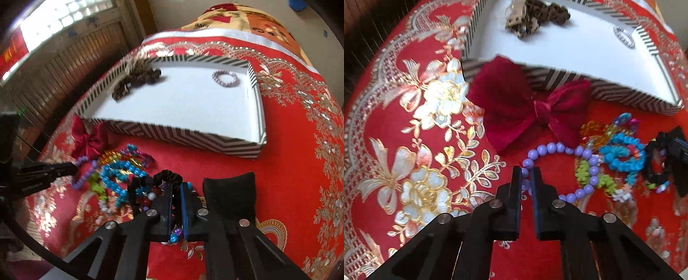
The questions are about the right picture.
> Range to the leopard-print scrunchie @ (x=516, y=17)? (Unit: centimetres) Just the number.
16.8
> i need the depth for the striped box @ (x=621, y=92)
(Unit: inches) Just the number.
6.0
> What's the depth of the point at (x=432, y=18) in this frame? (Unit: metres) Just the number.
0.188
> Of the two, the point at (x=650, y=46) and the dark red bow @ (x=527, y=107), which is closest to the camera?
dark red bow @ (x=527, y=107)
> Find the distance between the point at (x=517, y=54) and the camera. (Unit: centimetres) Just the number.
17.7
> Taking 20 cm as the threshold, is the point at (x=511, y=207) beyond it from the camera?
No.
